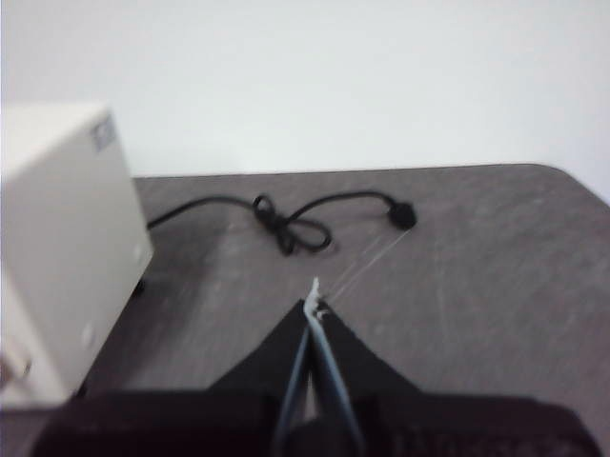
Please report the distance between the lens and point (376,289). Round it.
Roughly 0.47 m
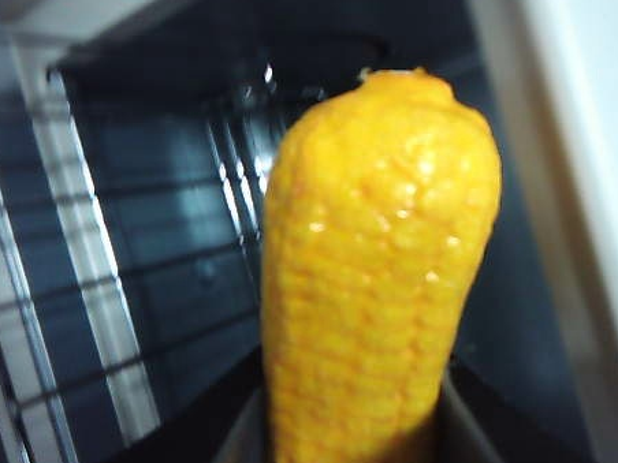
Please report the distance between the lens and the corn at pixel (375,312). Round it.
Roughly 0.09 m
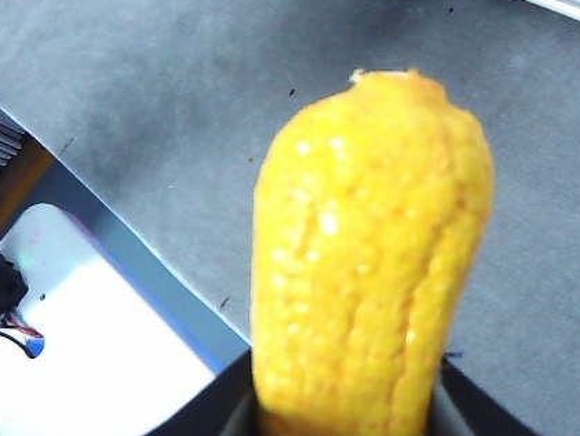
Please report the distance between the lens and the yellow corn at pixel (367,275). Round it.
Roughly 0.09 m
